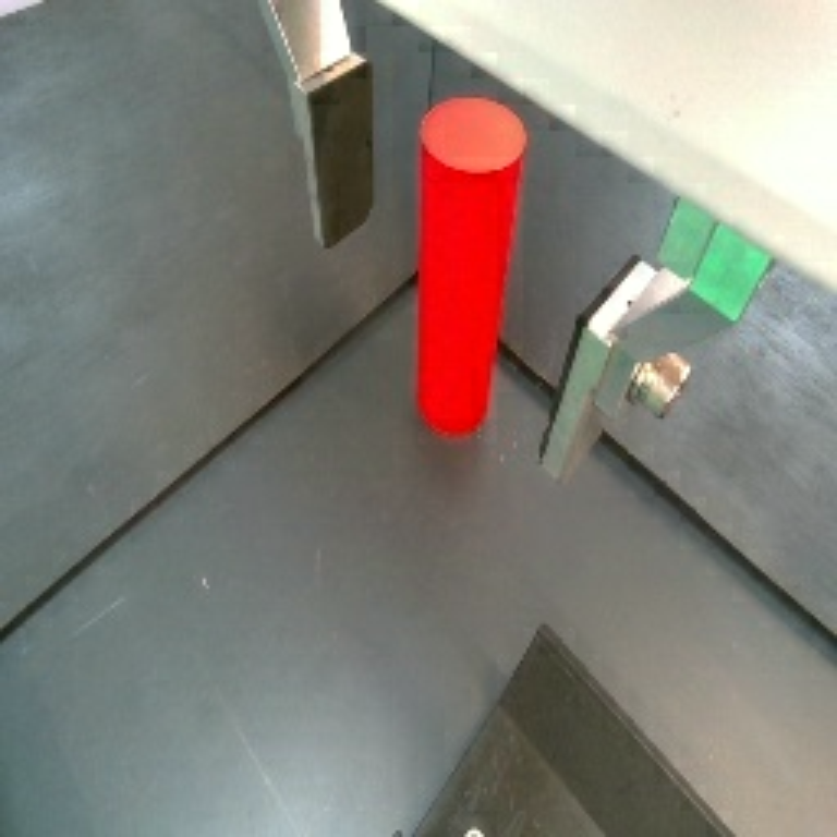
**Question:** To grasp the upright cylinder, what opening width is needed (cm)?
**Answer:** roughly 4.7 cm

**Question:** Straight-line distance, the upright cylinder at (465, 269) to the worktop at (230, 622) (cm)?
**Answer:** roughly 19.4 cm

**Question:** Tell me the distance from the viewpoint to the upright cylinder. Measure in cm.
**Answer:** roughly 25.8 cm

